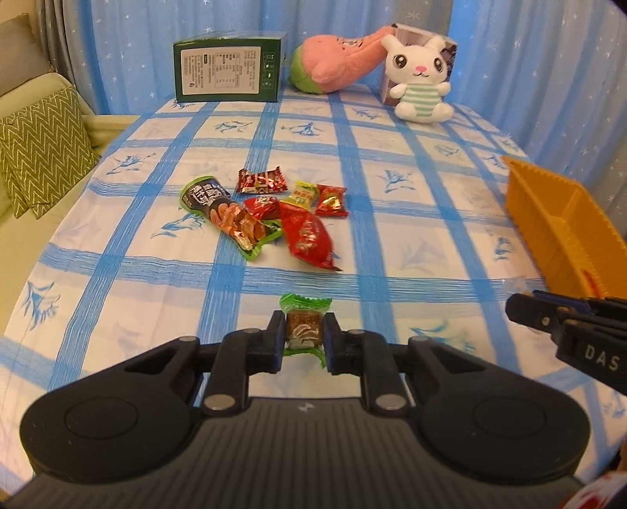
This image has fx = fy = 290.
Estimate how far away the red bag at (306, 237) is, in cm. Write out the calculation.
Actual size ≈ 3.3 cm
Edges: (288, 243), (326, 231)
Apparent size = √((326 - 288)² + (243 - 231)²) = 40 px
Distance from the camera = focal length × actual size / apparent size = 290 × 3.3 / 40 = 23.9 cm
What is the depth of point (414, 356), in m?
0.087
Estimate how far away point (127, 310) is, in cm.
20.0
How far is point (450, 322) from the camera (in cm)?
22.1
